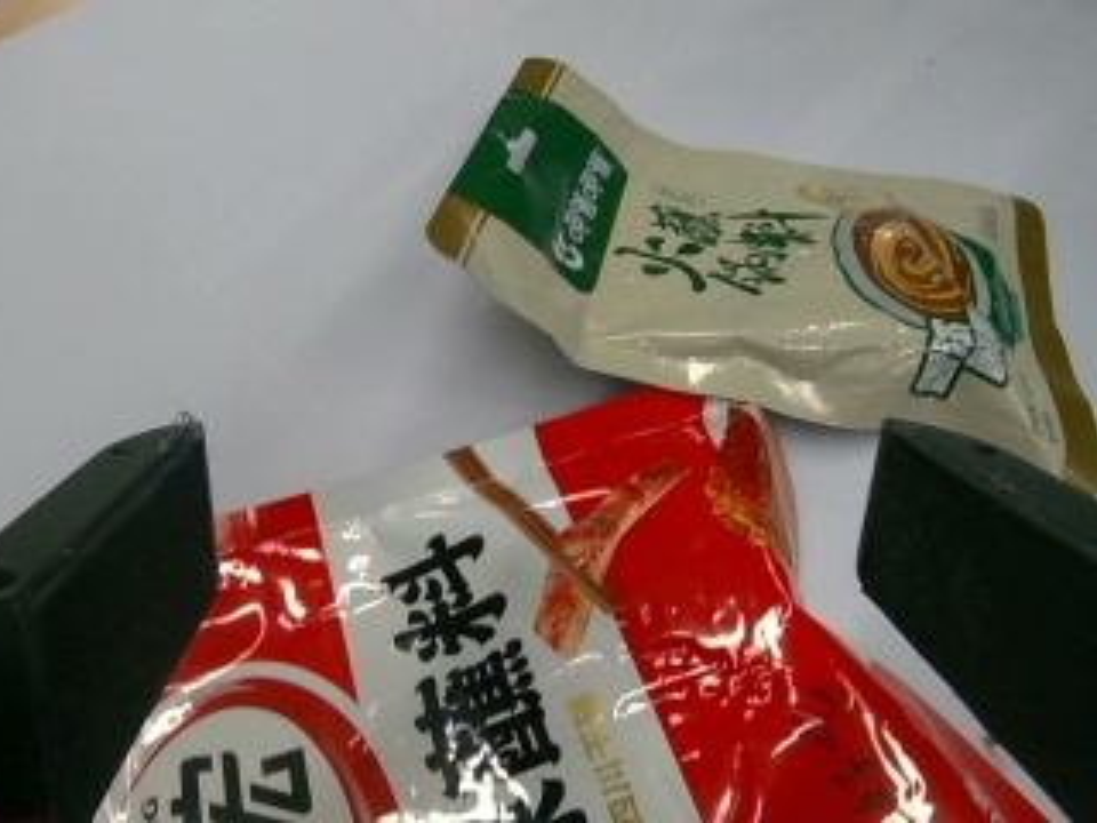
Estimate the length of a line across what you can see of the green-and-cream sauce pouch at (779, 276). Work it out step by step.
Real size ≈ 17.5 cm
Edges: (454, 179), (1072, 364)
Size in pixels = √((1072 - 454)² + (364 - 179)²) = 645 px
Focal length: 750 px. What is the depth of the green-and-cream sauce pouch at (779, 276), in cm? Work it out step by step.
Distance from the camera = focal length · real size / size in pixels = 750 · 17.5 / 645 = 20.3 cm
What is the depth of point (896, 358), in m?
0.18
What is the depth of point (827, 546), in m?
0.18
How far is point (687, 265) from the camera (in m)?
0.22
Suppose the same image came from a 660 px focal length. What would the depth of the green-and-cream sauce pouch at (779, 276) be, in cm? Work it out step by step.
Distance from the camera = focal length · real size / size in pixels = 660 · 17.5 / 645 = 17.9 cm
